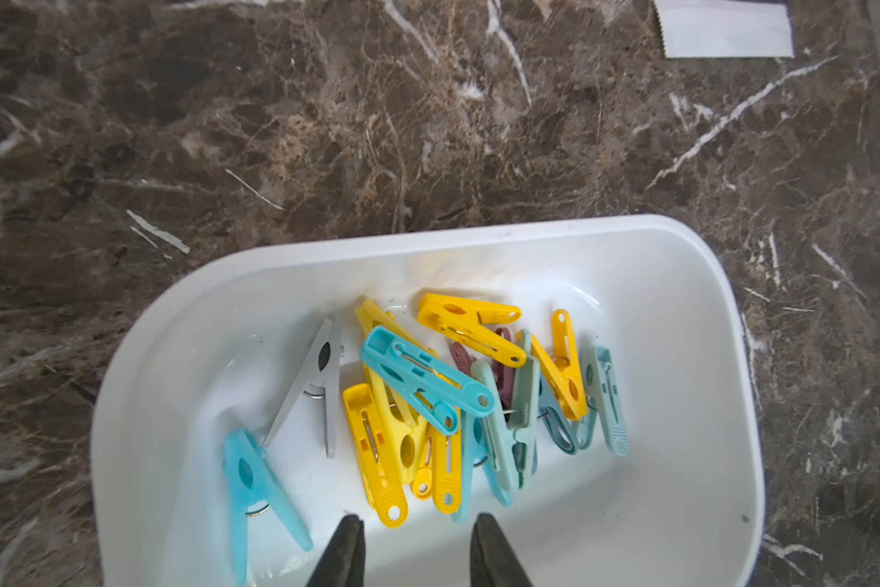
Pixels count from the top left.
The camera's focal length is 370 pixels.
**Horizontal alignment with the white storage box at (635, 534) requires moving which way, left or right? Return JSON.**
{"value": "right"}

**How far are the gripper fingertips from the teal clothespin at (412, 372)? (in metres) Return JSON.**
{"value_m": 0.058}

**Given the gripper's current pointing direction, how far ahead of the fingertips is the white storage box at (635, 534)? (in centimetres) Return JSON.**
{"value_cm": 6.6}

